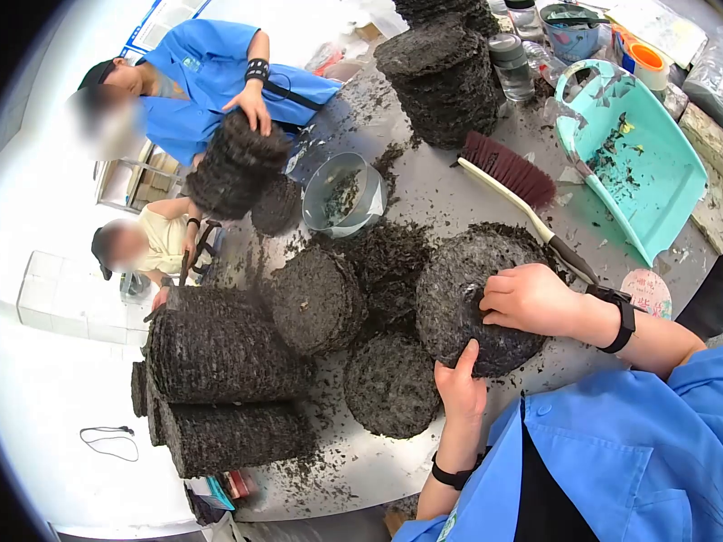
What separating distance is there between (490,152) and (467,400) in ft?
1.421

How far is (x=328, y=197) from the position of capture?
2.485 feet

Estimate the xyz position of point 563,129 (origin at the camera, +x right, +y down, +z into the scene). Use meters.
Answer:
(0.287, -0.215, 0.289)

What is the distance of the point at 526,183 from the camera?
1.324 feet

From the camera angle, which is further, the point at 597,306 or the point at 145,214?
the point at 145,214

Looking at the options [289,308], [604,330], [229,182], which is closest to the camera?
[604,330]

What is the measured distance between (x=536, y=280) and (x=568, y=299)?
1.75 inches

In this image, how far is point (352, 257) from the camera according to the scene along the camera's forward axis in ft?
2.077

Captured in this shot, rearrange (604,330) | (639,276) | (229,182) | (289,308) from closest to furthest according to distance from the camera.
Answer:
(604,330) < (639,276) < (289,308) < (229,182)

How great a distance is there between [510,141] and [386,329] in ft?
1.579

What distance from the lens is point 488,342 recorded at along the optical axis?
32.7 cm

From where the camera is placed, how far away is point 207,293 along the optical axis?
0.702 metres

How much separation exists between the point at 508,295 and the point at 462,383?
0.122 metres

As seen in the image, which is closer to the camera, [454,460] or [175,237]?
[454,460]

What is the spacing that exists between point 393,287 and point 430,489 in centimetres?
38.3

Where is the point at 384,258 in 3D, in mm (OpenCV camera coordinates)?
(47, -25, 560)

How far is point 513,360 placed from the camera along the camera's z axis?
0.326m

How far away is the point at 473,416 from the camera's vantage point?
300 millimetres

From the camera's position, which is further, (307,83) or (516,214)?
(307,83)

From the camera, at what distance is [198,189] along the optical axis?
0.632m

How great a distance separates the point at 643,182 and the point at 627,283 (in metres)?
0.199

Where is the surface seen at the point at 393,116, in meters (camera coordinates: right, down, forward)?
(0.080, -0.436, 0.699)

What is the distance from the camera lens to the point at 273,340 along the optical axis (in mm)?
624
